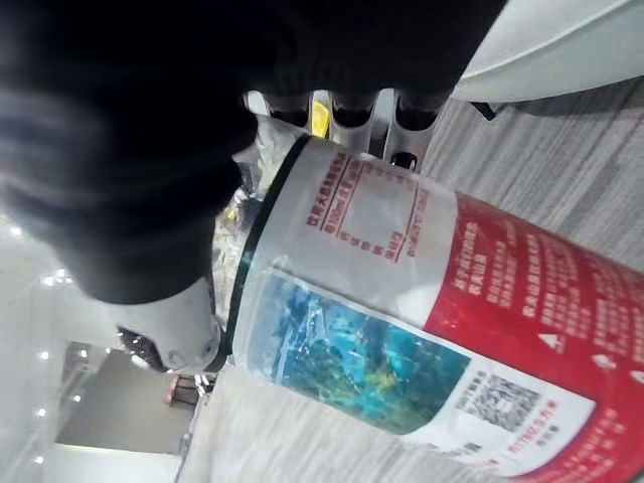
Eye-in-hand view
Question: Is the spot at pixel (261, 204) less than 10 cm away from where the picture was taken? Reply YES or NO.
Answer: YES

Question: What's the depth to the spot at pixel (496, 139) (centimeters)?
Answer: 77.2 cm

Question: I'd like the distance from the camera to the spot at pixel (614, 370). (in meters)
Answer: 0.072 m

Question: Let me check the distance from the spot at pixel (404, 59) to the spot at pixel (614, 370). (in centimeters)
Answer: 8.8 cm

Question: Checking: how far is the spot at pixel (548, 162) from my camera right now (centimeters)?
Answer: 61.9 cm

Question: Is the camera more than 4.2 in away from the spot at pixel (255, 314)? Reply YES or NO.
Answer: NO

